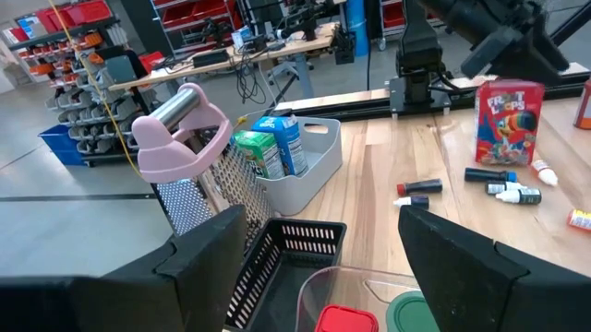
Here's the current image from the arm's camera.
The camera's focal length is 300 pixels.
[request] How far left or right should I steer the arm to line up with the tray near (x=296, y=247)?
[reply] Left: 0.5 in
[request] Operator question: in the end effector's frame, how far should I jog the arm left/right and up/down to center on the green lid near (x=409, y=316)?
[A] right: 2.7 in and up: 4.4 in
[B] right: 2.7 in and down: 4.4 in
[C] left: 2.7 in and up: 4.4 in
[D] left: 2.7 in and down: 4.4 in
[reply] B
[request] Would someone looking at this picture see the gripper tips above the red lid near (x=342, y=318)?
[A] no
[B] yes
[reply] B
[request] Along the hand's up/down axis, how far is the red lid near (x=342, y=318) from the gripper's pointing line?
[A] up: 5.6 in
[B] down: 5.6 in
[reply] B
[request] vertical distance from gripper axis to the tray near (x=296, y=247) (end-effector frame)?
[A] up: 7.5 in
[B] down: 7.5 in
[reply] B
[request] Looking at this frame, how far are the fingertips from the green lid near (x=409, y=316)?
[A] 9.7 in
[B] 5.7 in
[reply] B
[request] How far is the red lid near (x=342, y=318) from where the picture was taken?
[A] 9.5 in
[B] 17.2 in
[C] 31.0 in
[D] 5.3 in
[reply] A
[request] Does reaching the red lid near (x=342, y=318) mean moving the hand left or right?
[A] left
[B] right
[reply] B
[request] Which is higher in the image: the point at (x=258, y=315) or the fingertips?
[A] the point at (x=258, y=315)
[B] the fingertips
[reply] B
